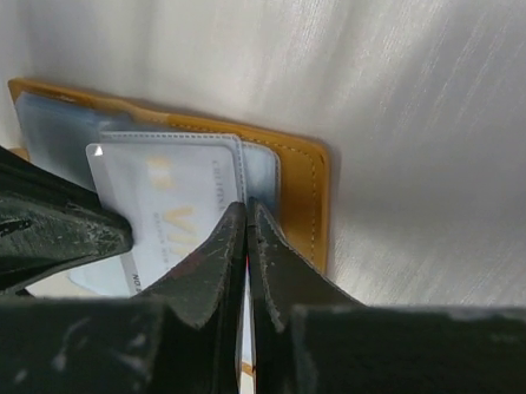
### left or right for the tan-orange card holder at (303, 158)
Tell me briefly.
The answer is right.

